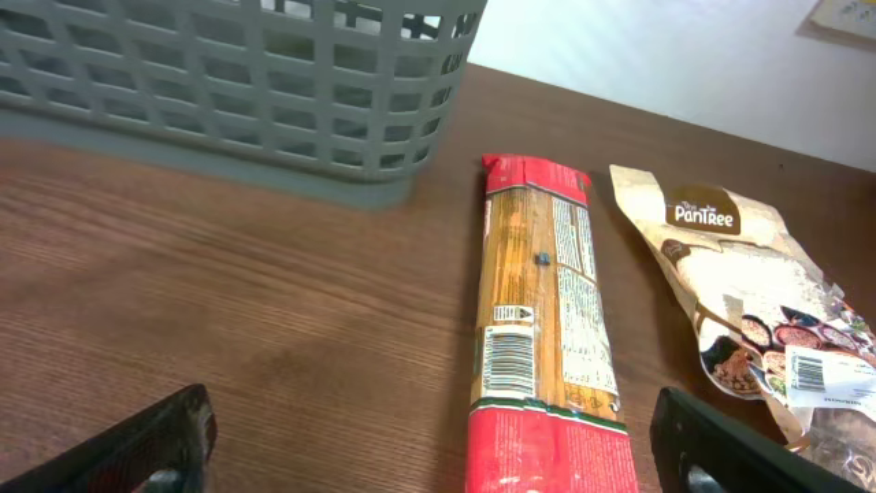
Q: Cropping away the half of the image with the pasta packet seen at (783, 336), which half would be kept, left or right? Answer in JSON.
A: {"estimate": "left"}
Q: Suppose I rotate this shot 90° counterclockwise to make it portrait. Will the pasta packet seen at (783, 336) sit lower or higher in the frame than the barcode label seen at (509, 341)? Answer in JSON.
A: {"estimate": "higher"}
